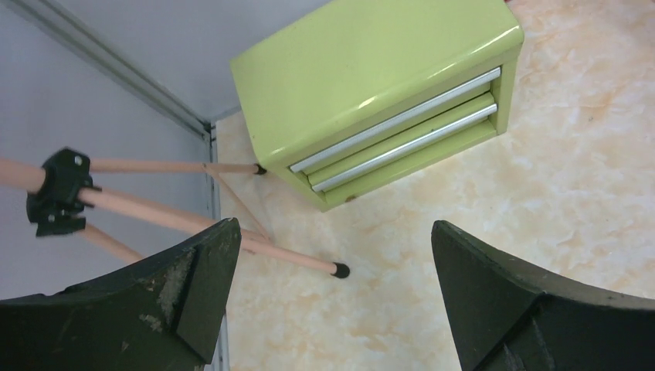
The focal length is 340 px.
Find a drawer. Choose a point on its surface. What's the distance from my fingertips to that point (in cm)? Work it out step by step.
Where the fingertips would meet: pixel (333, 229), depth ≈ 14.9 cm
Drawer: pixel (471, 112), depth ≈ 38.6 cm
Ahead = object depth − fingertip depth = 38.6 − 14.9 = 23.7 cm
Right of the fingertips ≈ 16.1 cm
Down from the fingertips ≈ -10.4 cm
Distance = √(ahead² + right² + down²) = √(23.7² + 16.1² + (-10.4)²) = 30.5 cm
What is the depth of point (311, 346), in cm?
42.9
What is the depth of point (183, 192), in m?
0.580
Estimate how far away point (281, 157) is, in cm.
34.3
